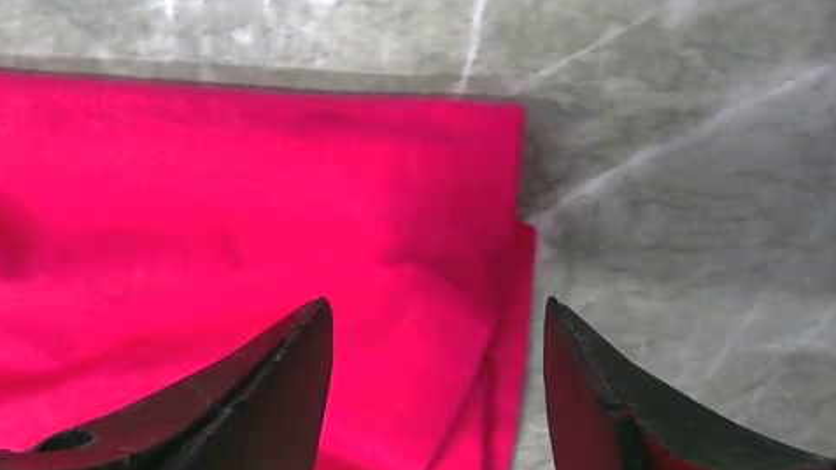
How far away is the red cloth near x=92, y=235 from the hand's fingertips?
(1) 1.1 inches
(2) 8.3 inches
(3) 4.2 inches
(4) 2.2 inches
(3) 4.2 inches
